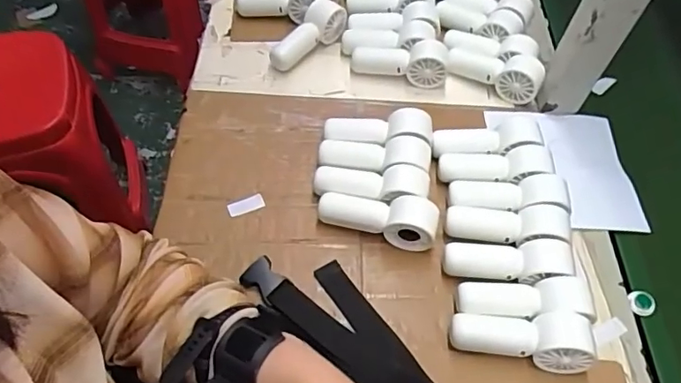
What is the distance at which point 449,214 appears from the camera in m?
0.51

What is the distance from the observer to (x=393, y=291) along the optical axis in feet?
1.58

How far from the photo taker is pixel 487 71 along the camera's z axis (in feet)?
2.06

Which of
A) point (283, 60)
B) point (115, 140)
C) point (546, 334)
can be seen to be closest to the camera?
point (546, 334)

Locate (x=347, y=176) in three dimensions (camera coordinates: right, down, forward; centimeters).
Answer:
(0.7, -1.5, 51.8)

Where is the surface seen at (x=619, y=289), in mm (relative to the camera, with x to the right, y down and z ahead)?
(261, 91, 503)

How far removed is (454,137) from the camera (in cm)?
55.0

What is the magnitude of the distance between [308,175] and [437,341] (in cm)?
20.6

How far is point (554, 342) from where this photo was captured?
0.42 meters

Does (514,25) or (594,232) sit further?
(514,25)

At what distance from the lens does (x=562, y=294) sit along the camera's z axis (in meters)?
0.44

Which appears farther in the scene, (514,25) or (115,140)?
(115,140)

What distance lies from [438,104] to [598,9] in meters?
0.18

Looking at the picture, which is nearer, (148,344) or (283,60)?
(148,344)

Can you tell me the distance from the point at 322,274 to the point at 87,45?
145.4cm

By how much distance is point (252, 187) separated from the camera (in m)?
0.53

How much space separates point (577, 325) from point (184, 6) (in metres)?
1.19

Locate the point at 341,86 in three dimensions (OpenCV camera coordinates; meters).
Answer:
(0.001, -0.122, 0.620)

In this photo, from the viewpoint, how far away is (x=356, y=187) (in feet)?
1.67

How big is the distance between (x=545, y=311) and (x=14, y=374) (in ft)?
1.25

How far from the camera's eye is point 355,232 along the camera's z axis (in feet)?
1.68

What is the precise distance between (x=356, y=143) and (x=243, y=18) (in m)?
0.26

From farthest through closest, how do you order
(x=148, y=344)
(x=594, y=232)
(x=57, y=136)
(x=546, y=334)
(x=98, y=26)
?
1. (x=98, y=26)
2. (x=57, y=136)
3. (x=594, y=232)
4. (x=546, y=334)
5. (x=148, y=344)
